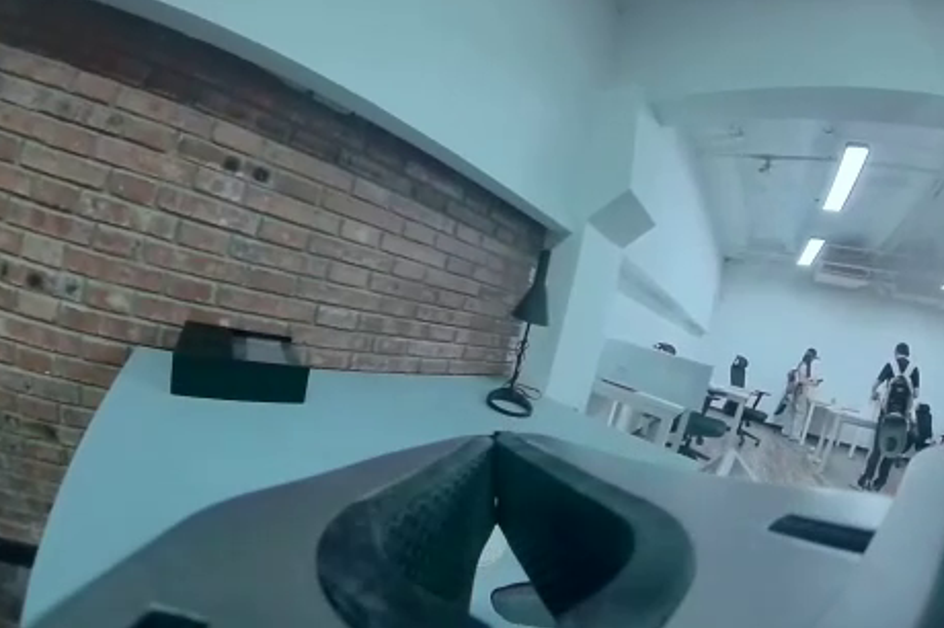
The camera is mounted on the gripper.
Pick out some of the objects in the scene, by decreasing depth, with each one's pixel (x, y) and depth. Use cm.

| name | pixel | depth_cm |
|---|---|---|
| black office chair | [698, 423] | 221.7 |
| white desk | [670, 415] | 132.7 |
| black desk lamp | [532, 308] | 90.2 |
| black box | [208, 360] | 41.4 |

